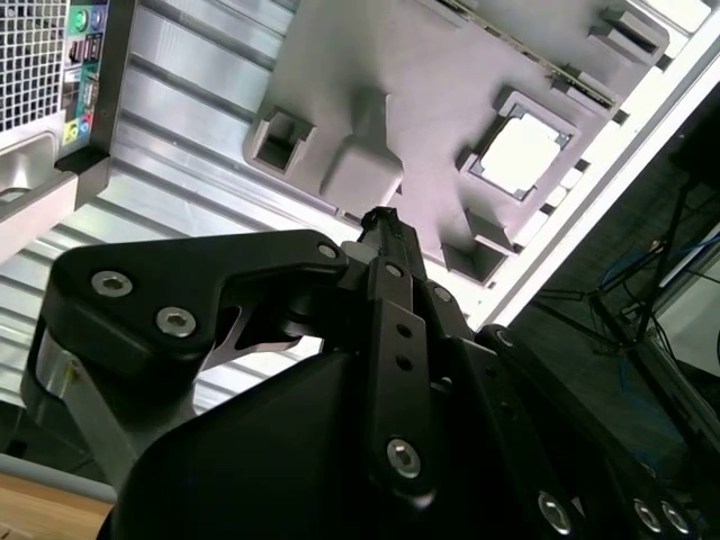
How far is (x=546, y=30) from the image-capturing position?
0.912ft

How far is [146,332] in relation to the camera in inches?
2.79

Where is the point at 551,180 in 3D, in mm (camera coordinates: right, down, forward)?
(143, -64, 329)

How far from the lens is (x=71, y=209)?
29.6 cm

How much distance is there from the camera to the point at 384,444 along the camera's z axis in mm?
66

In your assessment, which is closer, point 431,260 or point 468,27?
point 468,27

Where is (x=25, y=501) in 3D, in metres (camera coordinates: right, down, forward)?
(-0.602, 0.424, 0.797)

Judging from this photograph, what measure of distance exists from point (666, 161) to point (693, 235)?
25.7 centimetres

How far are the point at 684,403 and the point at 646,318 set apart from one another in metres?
0.209

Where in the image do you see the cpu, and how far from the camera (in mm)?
[520,153], 304 mm

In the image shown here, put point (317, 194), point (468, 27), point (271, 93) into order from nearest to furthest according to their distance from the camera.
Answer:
point (468, 27) < point (271, 93) < point (317, 194)

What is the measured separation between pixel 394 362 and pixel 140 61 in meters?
0.312

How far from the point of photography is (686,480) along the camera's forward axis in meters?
1.848

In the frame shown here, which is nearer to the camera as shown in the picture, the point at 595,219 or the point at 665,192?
the point at 595,219

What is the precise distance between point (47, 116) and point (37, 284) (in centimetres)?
20.7

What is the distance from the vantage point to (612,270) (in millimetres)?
1339

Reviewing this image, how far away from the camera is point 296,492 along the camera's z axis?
0.061 meters

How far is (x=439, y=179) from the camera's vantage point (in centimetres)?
33.2
